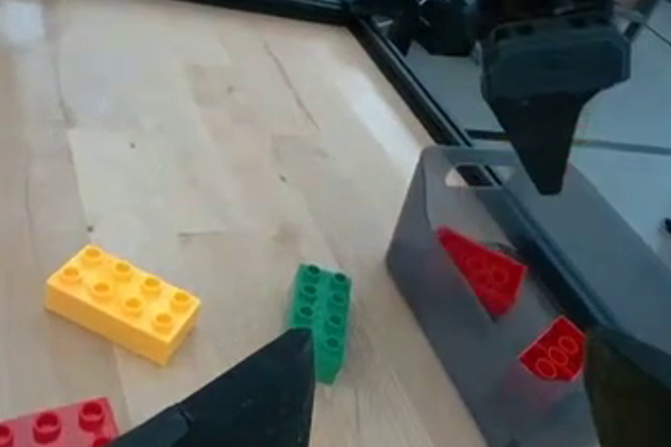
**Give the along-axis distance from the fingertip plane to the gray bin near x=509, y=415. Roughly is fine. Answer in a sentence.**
Only counting the approach direction, the gray bin near x=509, y=415 is forward of the fingertip plane by 7 inches.

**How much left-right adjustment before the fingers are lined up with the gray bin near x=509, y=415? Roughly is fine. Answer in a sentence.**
Taken left-right from the claw, the gray bin near x=509, y=415 is located 2 inches right.

